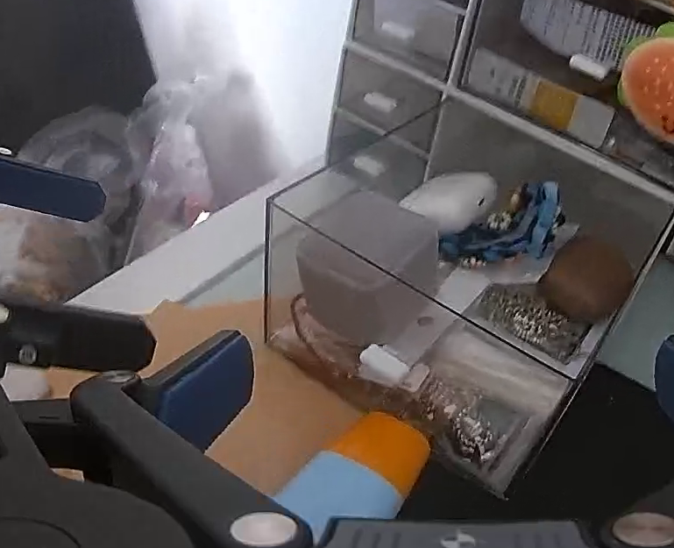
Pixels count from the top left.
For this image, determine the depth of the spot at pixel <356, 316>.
27.0 centimeters
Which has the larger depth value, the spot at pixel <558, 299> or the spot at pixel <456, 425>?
The spot at pixel <558, 299>
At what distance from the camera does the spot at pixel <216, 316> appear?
31.4 centimeters
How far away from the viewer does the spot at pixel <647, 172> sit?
29.2 centimeters
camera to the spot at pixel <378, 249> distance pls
26.8 centimeters
